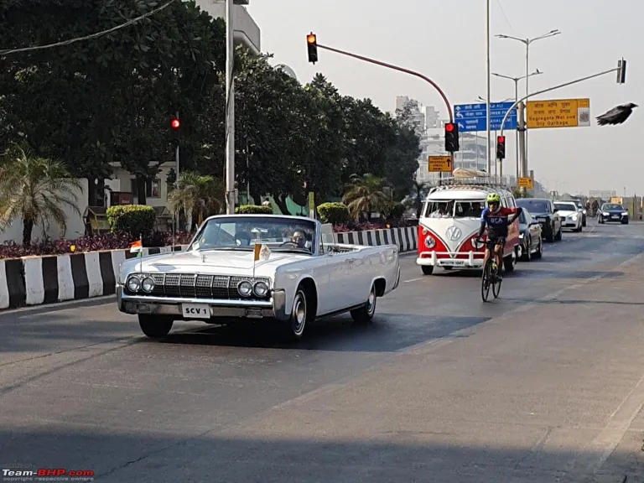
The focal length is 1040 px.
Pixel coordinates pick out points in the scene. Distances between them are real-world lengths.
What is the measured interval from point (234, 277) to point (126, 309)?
129 cm

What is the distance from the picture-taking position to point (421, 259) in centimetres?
2350

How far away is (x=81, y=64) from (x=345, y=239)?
9.10 meters

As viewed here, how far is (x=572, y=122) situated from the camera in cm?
6519

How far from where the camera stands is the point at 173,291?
11242 mm

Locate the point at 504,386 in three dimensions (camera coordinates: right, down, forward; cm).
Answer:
(164, 130, 938)

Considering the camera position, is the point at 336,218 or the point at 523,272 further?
the point at 336,218

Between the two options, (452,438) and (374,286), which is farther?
(374,286)

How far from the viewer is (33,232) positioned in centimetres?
2511

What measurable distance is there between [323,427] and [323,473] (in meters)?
1.32

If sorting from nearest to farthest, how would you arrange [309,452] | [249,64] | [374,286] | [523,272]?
[309,452]
[374,286]
[523,272]
[249,64]

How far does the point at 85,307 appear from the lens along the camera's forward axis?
15.8m

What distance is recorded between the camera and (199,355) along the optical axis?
10781 millimetres

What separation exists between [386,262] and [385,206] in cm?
2611

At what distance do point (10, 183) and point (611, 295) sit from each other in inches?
466

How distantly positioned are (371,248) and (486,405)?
5948mm

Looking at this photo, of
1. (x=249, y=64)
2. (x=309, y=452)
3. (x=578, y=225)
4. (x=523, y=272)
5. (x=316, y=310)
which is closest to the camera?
(x=309, y=452)

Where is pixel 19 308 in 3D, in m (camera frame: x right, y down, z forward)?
(-4.48, 0.99, 15.48)

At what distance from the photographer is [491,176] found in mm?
30750

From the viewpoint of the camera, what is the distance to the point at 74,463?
6312 millimetres

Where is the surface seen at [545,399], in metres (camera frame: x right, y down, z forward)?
(1.88, 1.33, 8.79)

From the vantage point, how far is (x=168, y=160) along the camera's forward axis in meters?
46.7
